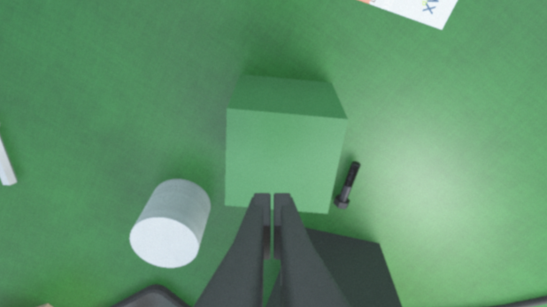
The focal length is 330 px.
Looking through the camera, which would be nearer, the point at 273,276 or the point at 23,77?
the point at 23,77

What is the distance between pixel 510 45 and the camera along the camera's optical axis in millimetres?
176

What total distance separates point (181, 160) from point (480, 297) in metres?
0.267

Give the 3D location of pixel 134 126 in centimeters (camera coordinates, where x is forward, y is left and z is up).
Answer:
(20.3, 8.5, 1.7)

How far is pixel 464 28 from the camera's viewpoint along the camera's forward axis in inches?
6.78

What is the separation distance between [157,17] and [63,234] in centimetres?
18.1

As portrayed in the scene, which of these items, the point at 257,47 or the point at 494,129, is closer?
the point at 257,47

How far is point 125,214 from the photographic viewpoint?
23.8 centimetres

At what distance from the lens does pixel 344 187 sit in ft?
0.704

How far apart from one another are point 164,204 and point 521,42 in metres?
0.218

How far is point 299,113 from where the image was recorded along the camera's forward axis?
0.143 m

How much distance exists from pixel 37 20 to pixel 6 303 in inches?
10.10

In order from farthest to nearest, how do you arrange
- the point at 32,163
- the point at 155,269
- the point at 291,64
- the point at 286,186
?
the point at 155,269, the point at 32,163, the point at 291,64, the point at 286,186

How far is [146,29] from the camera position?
17.6cm

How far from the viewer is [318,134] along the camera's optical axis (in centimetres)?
14.6

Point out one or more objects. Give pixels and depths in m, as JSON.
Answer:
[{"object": "cylinder", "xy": [172, 224], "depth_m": 0.190}, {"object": "bolt", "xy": [347, 187], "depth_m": 0.213}, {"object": "cube", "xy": [283, 141], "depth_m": 0.148}]

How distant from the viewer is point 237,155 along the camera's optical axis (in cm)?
15.2

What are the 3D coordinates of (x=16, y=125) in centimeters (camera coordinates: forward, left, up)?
(20.5, 15.9, 1.8)
